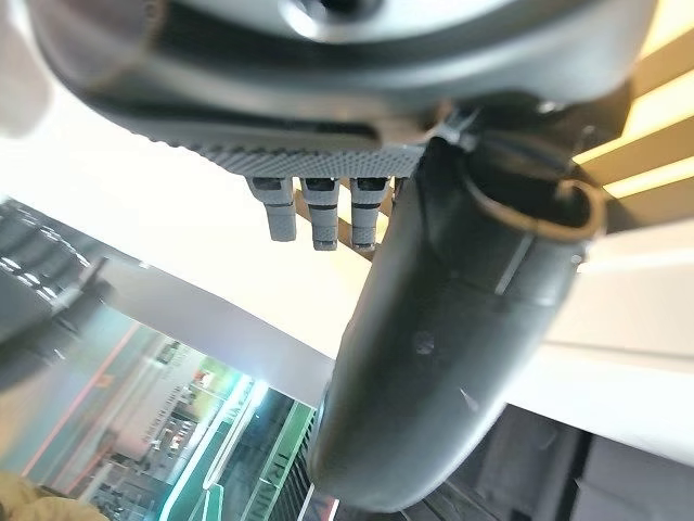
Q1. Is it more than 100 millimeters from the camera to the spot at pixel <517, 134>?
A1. no

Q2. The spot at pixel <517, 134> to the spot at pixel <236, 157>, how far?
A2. roughly 71 millimeters

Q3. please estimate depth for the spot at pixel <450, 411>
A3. roughly 61 millimeters

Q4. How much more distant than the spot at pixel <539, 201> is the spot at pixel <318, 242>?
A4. roughly 135 millimeters

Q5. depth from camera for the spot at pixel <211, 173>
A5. roughly 201 millimeters

